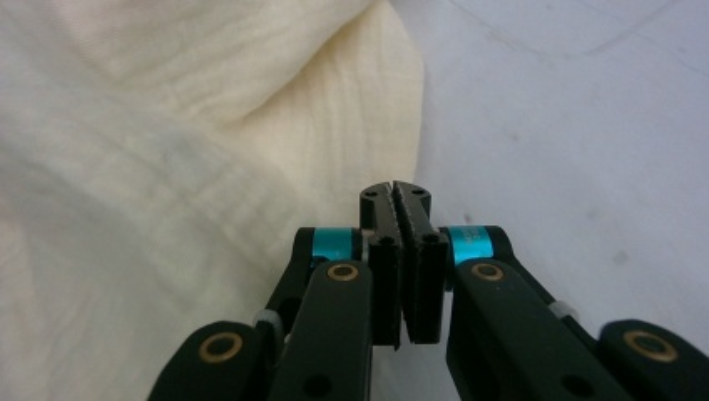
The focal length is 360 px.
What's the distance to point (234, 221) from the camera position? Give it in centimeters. 11.0 centimeters from the camera.
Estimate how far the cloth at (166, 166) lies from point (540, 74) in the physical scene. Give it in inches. The distance is about 5.5 inches.
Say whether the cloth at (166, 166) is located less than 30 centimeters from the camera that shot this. yes
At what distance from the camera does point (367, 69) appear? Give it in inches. I'd say 5.6 inches.
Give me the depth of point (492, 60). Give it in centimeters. It's 14.0 centimeters away.
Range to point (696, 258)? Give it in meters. That's 0.103 meters.
